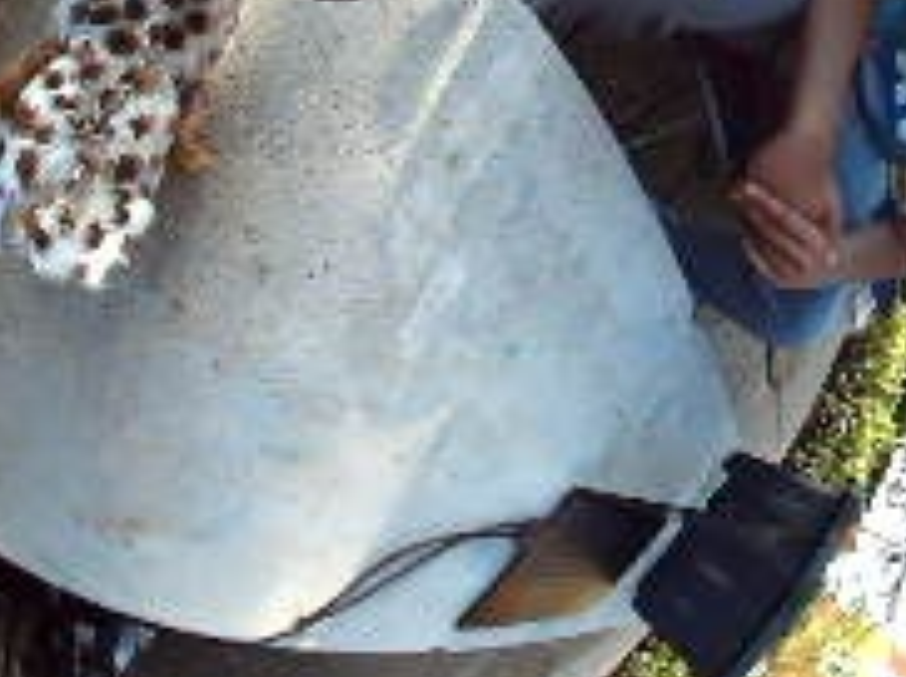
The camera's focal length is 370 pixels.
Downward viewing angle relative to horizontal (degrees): 58
